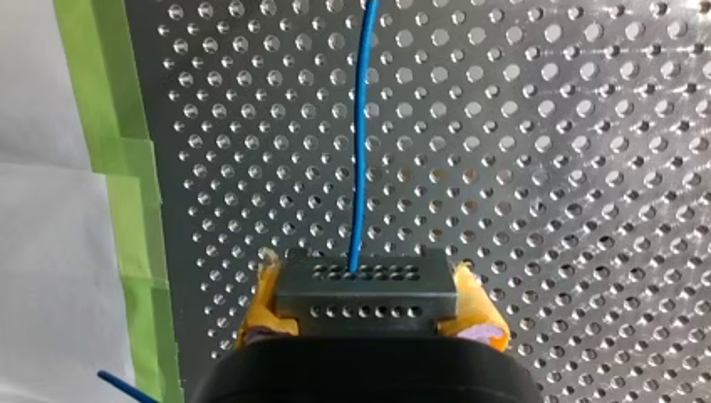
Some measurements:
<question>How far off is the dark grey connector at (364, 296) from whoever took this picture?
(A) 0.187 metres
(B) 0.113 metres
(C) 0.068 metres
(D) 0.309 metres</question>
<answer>(B)</answer>
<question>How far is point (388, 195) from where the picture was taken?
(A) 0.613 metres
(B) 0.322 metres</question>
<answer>(B)</answer>
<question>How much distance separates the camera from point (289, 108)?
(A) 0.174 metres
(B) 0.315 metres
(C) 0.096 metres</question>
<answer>(B)</answer>
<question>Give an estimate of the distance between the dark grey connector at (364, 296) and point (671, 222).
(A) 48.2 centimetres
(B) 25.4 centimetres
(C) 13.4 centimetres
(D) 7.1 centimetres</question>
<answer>(B)</answer>
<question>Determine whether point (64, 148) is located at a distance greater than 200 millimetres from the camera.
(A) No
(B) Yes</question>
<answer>(B)</answer>
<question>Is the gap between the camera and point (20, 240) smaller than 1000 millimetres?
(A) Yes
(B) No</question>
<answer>(A)</answer>
